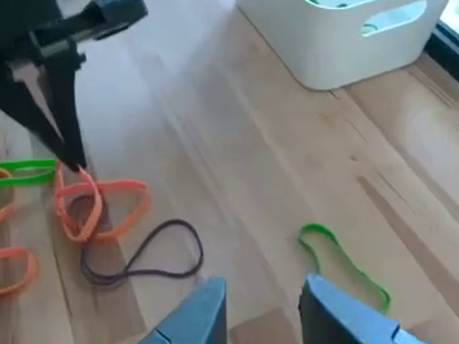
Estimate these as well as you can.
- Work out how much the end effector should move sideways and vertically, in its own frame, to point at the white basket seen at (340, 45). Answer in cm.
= right by 7.5, up by 6.9
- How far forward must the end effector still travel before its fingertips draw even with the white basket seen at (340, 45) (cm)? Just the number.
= 25.5
